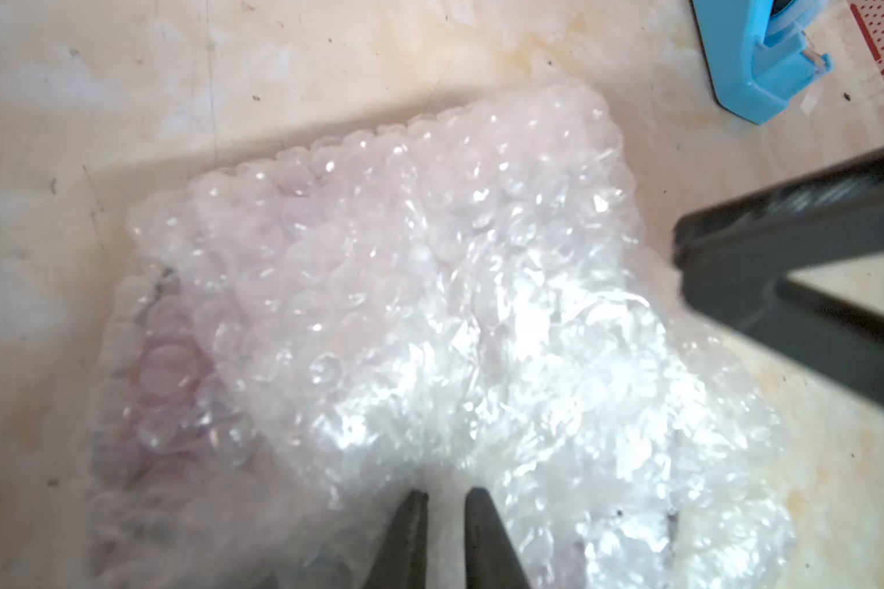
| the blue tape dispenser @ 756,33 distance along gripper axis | 206 mm |
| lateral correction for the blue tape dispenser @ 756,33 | Right |
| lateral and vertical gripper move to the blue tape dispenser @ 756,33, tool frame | 188 mm to the right, 112 mm up |
